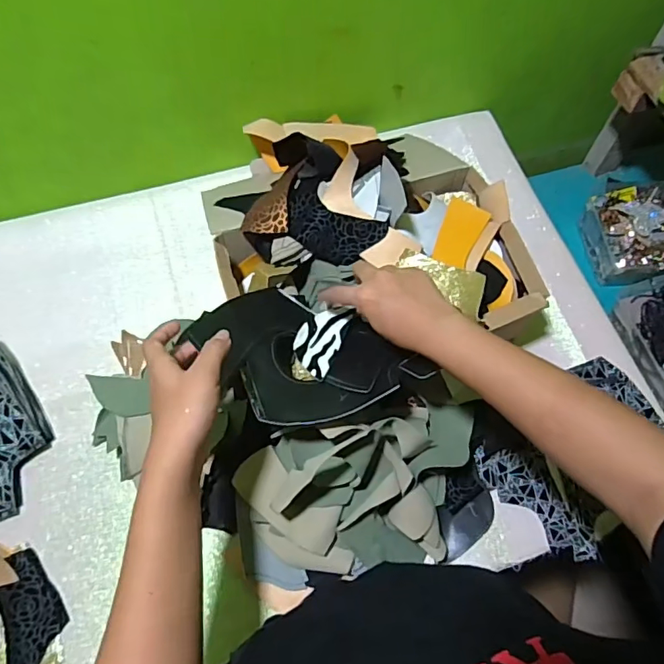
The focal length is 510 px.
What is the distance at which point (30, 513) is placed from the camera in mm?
551

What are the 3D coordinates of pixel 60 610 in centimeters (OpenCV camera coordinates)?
(-26.6, 27.5, 50.8)

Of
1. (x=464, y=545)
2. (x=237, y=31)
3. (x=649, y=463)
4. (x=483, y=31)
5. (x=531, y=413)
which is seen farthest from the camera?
(x=483, y=31)

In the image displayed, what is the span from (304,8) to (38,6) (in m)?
0.268

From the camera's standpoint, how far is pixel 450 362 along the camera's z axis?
1.370 ft

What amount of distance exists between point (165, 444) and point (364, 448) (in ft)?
0.601

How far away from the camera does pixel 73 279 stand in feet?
2.233

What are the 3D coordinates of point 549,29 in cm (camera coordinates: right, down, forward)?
(29.6, -40.7, 69.3)

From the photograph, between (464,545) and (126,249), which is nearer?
(464,545)

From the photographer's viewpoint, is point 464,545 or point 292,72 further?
point 292,72

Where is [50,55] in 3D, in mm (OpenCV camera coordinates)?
(-297, -292, 576)

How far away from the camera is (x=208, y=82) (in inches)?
25.18

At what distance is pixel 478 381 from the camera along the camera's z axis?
1.323ft

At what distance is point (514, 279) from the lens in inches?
22.20

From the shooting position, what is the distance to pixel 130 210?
2.367 ft

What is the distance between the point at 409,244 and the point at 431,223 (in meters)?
0.039

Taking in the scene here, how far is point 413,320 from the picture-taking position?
434 millimetres

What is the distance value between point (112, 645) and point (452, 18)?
2.335 feet

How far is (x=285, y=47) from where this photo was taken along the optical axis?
2.036 feet

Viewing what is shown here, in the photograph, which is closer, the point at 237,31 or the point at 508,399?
the point at 508,399

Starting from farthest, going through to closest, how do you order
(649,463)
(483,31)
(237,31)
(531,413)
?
1. (483,31)
2. (237,31)
3. (531,413)
4. (649,463)

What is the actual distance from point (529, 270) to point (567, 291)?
0.133 m

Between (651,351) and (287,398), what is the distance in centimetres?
53.8
